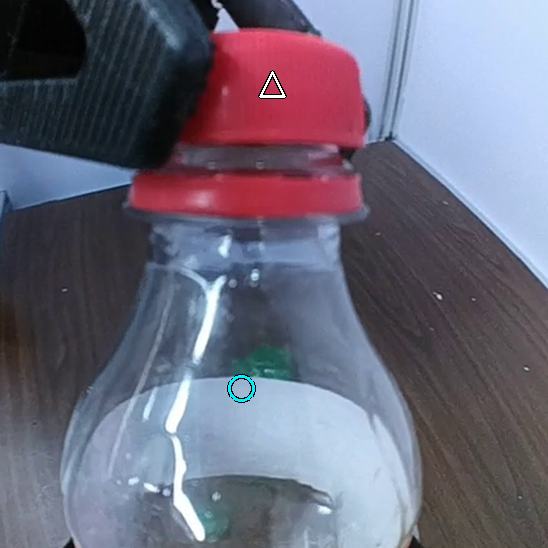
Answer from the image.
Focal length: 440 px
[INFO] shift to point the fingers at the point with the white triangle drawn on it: right by 0.003 metres and up by 0.087 metres
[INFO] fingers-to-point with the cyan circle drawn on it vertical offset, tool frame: up by 0.051 metres
